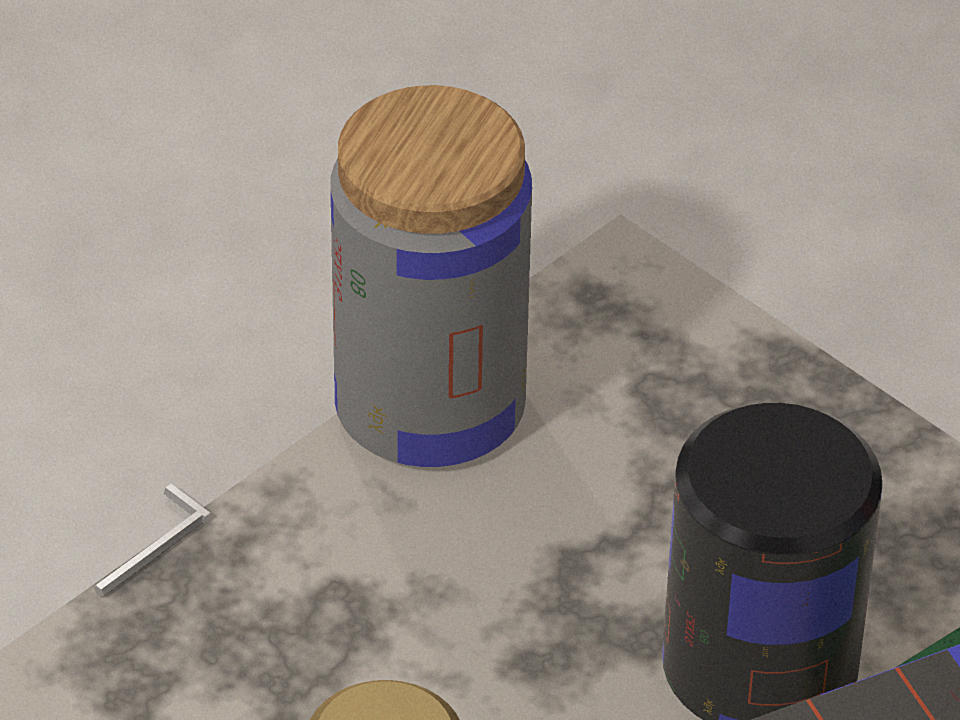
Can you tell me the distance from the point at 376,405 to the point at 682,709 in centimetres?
17.3

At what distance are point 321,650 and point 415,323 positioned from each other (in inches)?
5.07

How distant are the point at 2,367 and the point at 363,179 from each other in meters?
0.211

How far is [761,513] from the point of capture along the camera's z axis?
135.8 cm

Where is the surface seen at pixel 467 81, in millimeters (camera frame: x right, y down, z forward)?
(-5, -122, 1685)

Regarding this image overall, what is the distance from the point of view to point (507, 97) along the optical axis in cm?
167.8

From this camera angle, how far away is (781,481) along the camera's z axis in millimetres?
1369

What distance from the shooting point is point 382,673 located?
1.447 metres

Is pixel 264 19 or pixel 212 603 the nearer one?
pixel 212 603

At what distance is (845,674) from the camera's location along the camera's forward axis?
1.419 m

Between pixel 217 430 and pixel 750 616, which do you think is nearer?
pixel 750 616

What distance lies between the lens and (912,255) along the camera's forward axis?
161.1cm

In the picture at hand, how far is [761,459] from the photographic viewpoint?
1.376 meters

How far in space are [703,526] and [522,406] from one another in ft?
0.609

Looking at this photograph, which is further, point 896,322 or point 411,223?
point 896,322

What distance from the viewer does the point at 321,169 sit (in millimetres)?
1644

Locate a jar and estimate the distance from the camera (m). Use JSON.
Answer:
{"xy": [430, 275], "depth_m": 1.439}

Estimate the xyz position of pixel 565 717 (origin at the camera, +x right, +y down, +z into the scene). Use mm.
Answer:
(32, 133, 1433)
